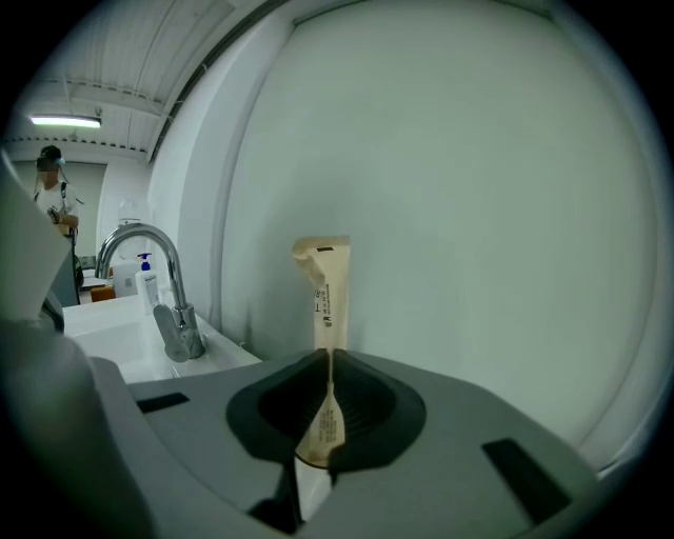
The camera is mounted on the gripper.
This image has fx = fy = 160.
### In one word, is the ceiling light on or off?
On

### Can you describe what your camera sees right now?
My gripper is holding a slim paper-like packet in front of a plain, pale wall. To the left there is a white sink with a chrome tap and a pump bottle beside it. Further back, a person in a cap and a white top stands under a ceiling light.

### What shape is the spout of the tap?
It is a tall, curved arch that bends over toward the sink.

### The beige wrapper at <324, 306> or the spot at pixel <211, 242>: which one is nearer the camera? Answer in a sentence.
Weighing the beige wrapper at <324, 306> against the spot at pixel <211, 242> for camera distance, the nearer is the beige wrapper at <324, 306>.

